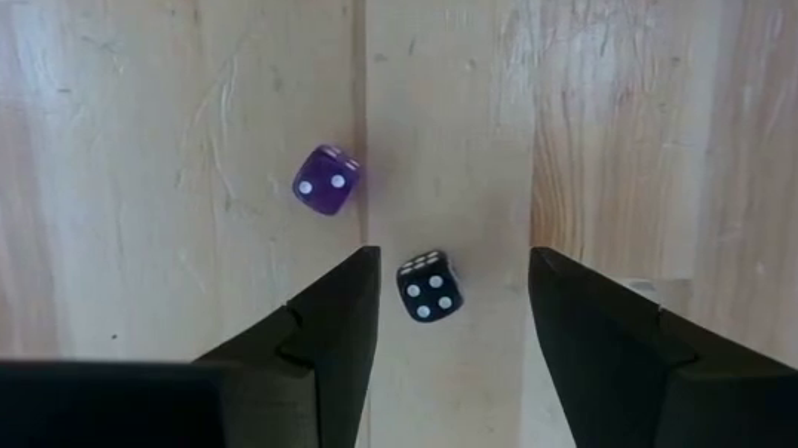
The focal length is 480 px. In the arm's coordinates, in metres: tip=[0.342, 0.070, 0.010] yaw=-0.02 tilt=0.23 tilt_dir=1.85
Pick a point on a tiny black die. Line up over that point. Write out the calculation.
Tiny black die: at (429, 285)
Where the gripper would land: (455, 241)
Error right in the picture ≈ -0.007 m
Error up in the picture ≈ -0.010 m
Picture right, in the arm's axes = (cos(yaw), sin(yaw)) = (cos(-0.02), sin(-0.02)) = (1.000, -0.020)
Picture up, in the arm's axes = (-sin(yaw), cos(yaw)) = (0.020, 1.000)
Move = error right × picture right + error up × picture up = -0.007 × (1.000, -0.020) + (-0.010) × (0.020, 1.000) = (-0.007, -0.010) m
Goal = tip + move = (0.342, 0.070) + (-0.007, -0.010) = (0.335, 0.060) m
Length of the move = √((-0.007)² + (-0.010)²) = 0.012 m
Already lined up (within 0.02 m)? 0.012 < 0.02, so yes
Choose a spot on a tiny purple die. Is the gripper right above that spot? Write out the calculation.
Tiny purple die: at (328, 181)
Where the gripper would land: (455, 241)
Error right in the picture ≈ -0.030 m
Error up in the picture ≈ 0.017 m
Picture right, in the arm's axes = (cos(yaw), sin(yaw)) = (cos(-0.02), sin(-0.02)) = (1.000, -0.020)
Picture up, in the arm's axes = (-sin(yaw), cos(yaw)) = (0.020, 1.000)
Move = error right × picture right + error up × picture up = -0.030 × (1.000, -0.020) + 0.017 × (0.020, 1.000) = (-0.030, 0.018) m
Goal = tip + move = (0.342, 0.070) + (-0.030, 0.018) = (0.312, 0.088) m
Length of the move = √((-0.030)² + 0.018²) = 0.035 m
Lined up (within 0.02 m)? 0.035 ≥ 0.02, so no
